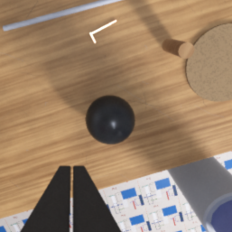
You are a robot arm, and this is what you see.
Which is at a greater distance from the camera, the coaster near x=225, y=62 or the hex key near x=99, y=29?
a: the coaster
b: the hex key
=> a
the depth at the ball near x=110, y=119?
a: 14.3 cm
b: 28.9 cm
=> b
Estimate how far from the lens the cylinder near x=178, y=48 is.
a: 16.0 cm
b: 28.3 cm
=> b
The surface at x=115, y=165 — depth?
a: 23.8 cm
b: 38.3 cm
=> b
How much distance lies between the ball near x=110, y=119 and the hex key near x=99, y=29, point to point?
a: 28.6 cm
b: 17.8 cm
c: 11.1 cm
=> c
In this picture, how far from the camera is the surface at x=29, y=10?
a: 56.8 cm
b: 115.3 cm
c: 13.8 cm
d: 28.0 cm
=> d
